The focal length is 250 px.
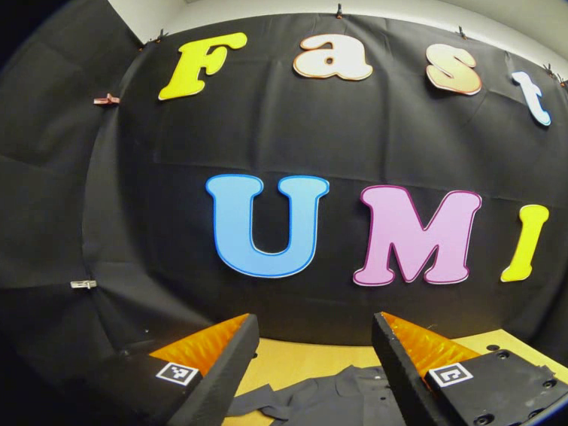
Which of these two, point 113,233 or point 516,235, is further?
point 113,233

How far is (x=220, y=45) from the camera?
64.7 cm

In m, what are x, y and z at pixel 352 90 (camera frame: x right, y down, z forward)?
(0.185, -0.402, 0.591)

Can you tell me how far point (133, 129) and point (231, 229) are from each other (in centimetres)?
53.8

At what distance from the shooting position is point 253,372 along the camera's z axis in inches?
22.13

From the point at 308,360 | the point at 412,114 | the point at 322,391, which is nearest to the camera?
the point at 322,391

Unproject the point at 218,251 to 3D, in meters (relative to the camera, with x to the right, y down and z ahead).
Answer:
(-0.192, 0.124, 0.675)

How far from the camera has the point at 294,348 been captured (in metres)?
0.705

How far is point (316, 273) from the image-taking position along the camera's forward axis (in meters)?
0.651

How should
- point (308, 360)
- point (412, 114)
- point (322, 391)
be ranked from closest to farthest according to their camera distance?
point (322, 391)
point (412, 114)
point (308, 360)

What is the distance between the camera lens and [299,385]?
501 millimetres

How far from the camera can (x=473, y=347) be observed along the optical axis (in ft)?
1.732

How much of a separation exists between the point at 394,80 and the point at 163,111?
73.4 cm

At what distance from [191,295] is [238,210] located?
1.307ft

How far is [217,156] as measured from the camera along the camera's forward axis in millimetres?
645

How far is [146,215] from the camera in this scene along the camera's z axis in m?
0.705

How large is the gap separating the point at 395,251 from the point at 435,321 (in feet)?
1.119

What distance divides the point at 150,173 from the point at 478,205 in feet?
3.288

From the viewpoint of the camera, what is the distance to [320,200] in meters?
0.618

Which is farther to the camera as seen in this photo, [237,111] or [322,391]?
[237,111]

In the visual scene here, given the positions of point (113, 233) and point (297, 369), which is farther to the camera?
point (113, 233)

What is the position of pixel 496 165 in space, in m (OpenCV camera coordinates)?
(0.625, -0.165, 0.499)

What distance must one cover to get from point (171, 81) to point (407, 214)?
35.46 inches
